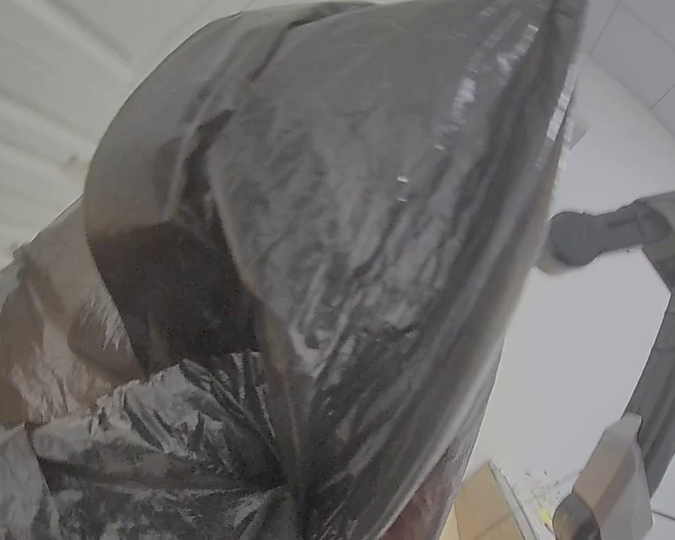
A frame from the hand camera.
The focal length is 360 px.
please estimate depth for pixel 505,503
about 154.1 cm
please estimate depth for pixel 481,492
about 180.1 cm
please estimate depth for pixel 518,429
about 194.8 cm
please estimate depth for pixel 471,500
about 179.6 cm
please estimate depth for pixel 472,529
about 154.6 cm
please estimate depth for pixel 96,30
about 34.5 cm
